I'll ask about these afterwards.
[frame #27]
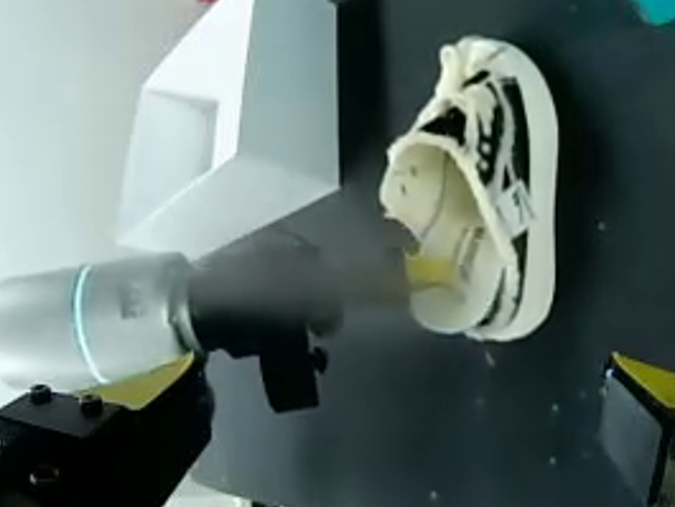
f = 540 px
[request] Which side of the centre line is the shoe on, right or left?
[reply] Right.
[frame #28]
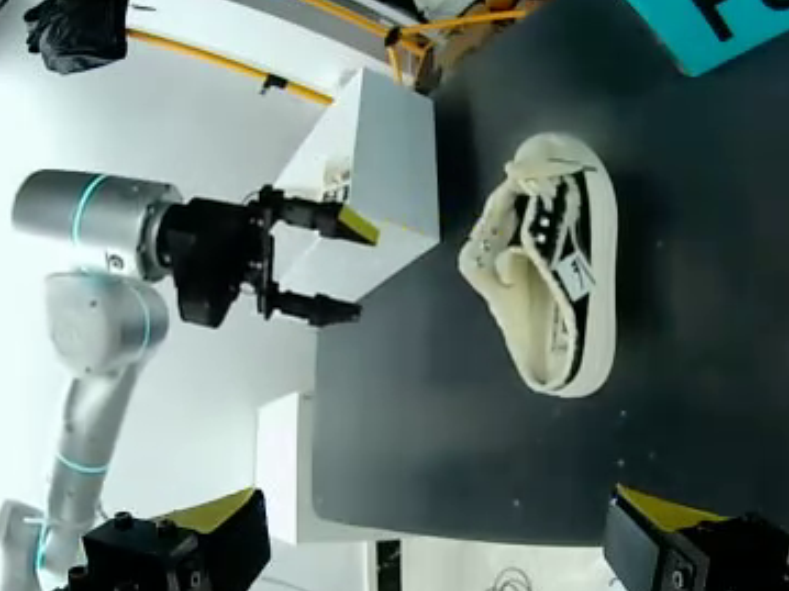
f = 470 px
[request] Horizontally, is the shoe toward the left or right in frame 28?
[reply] Right.
